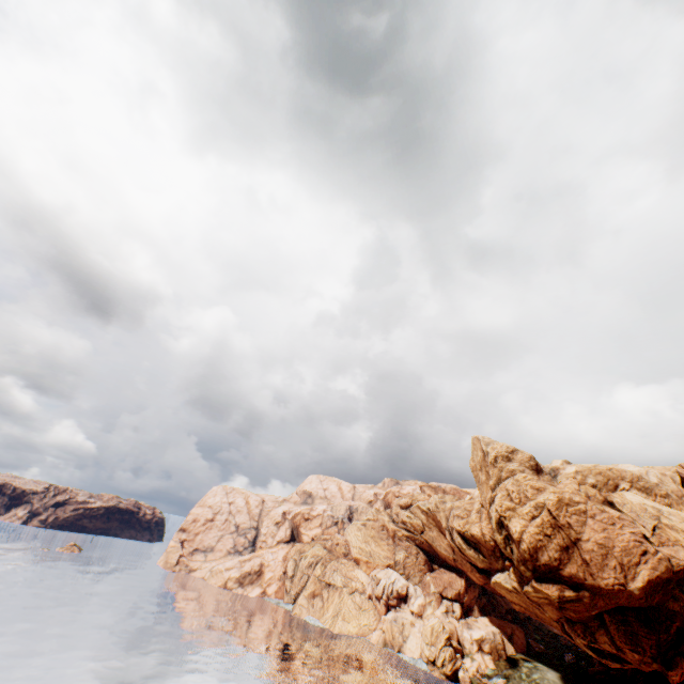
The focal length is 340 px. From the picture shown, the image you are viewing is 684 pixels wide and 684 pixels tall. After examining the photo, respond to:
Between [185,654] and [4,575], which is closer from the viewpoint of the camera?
[185,654]

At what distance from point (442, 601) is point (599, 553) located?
4378 centimetres

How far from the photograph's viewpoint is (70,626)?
53.9 m

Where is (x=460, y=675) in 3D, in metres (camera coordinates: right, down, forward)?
(21.96, 62.10, 63.59)

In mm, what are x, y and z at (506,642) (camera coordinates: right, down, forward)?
(35257, 64657, 73500)

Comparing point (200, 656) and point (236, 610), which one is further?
point (236, 610)

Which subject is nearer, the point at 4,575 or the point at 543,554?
the point at 543,554

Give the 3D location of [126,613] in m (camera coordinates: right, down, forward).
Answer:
(-40.28, 50.88, 63.97)

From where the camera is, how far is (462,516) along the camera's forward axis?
78250 millimetres

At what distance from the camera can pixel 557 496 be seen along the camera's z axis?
2125 inches

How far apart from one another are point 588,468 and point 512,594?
101 ft

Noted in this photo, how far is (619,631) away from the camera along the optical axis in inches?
2018

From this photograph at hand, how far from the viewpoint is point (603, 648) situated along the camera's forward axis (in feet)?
175

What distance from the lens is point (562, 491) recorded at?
190ft

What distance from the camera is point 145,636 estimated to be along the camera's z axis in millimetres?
56062

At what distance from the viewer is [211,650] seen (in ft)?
184

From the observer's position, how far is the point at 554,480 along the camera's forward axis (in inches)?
2616

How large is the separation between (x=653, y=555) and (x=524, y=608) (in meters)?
34.0

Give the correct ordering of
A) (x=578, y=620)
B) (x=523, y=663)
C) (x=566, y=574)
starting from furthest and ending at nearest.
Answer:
(x=523, y=663) → (x=578, y=620) → (x=566, y=574)

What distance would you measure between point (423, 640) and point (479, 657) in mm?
11139

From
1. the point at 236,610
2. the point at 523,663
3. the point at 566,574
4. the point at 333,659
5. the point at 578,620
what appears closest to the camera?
the point at 566,574

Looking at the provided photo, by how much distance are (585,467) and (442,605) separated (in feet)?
146

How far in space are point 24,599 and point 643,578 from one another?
99.7 m
